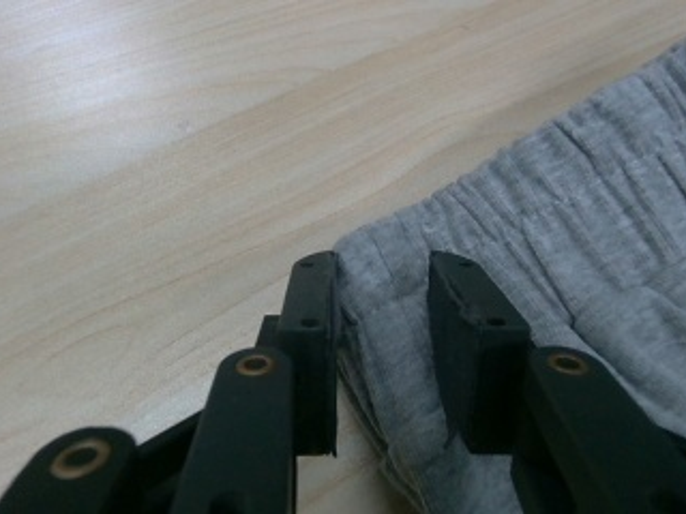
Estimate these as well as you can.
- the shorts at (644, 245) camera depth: 131 mm
